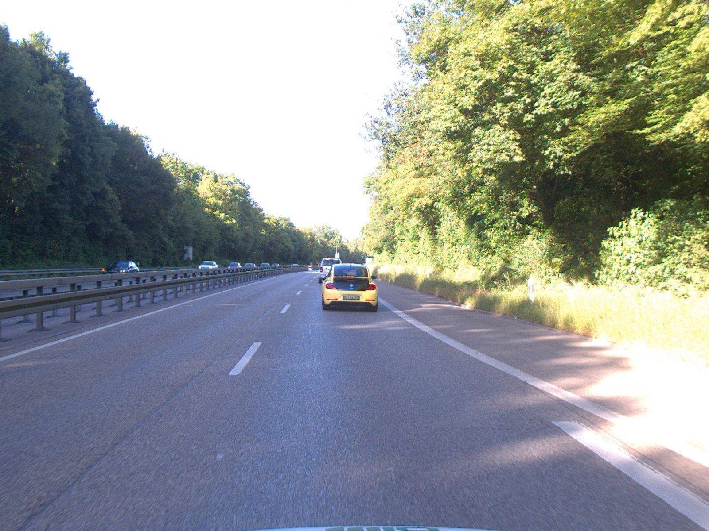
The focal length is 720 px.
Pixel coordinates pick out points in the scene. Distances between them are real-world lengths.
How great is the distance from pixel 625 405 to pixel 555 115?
12860 millimetres

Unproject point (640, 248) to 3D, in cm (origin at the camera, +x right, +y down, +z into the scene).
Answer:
(814, -45, 2050)

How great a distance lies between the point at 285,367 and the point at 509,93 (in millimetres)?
11380

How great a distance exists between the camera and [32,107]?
4987 cm

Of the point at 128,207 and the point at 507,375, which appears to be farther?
the point at 128,207

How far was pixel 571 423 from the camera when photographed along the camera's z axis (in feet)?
23.3

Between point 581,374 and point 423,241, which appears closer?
point 581,374

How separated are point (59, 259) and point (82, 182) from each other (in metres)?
9.22

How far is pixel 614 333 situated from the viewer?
596 inches

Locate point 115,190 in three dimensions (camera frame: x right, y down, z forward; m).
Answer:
(-24.76, -7.38, 73.67)

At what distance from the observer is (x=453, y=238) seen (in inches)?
1860

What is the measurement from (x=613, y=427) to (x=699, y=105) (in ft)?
20.5

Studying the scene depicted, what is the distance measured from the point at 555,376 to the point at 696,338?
3731 mm

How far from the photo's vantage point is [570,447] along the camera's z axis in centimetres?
620

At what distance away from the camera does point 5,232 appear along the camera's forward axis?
178ft

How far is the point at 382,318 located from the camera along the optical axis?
19.9 metres

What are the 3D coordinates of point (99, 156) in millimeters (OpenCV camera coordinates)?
(-22768, -9258, 63626)

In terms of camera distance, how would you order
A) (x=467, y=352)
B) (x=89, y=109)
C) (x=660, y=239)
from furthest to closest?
(x=89, y=109) → (x=660, y=239) → (x=467, y=352)

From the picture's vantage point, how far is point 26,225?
5654 centimetres

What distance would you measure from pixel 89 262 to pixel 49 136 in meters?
21.1

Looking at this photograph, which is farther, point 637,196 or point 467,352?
point 637,196

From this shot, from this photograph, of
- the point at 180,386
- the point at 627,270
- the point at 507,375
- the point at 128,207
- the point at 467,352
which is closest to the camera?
the point at 180,386

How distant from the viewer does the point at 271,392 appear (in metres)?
8.36
